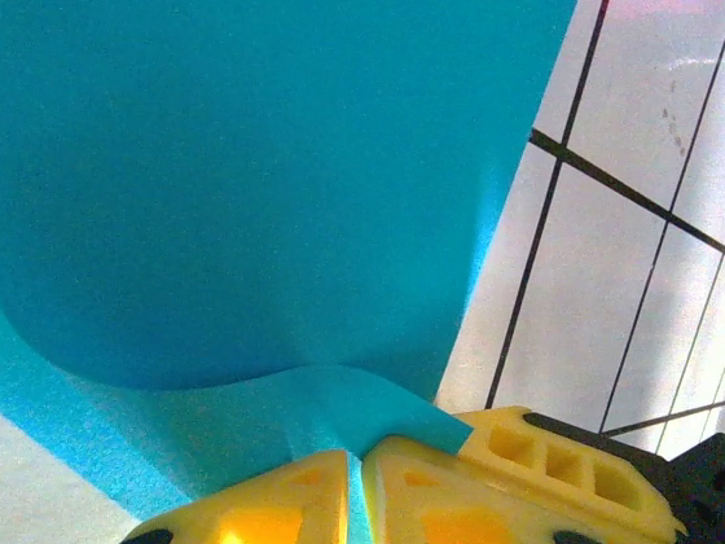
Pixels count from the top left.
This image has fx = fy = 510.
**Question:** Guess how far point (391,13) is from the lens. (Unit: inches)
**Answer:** 3.8 inches.

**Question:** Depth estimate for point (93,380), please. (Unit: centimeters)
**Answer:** 7.4 centimeters.

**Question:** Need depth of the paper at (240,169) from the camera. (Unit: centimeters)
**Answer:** 8.4 centimeters.

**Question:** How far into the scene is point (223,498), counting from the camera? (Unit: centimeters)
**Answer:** 7.1 centimeters.

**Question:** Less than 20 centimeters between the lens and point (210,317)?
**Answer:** Yes.

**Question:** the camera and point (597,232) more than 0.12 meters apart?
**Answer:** Yes.

